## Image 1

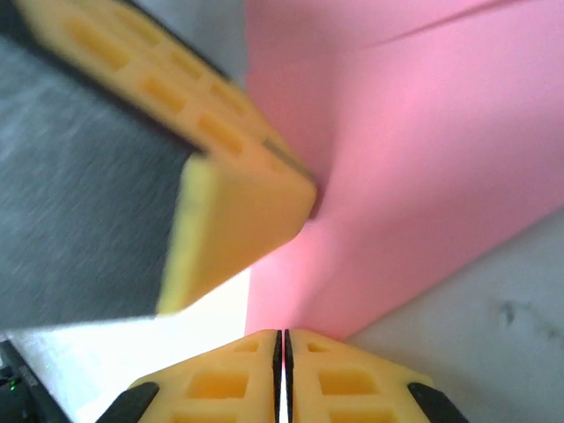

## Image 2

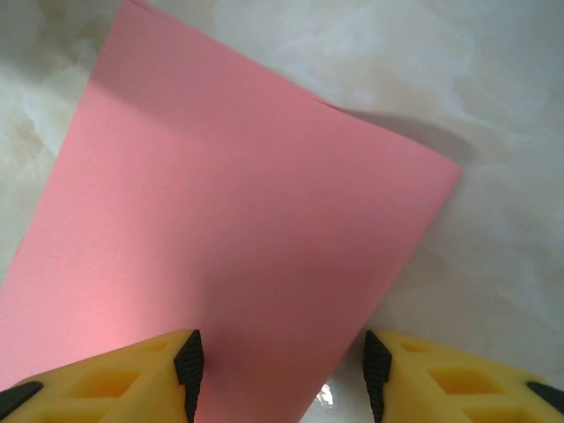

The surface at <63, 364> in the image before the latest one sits 28.4 centimeters from the camera.
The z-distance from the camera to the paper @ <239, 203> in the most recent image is 9.1 centimeters.
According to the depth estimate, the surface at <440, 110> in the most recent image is 8.3 centimeters from the camera.
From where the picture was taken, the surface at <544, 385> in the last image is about 6.2 centimeters away.
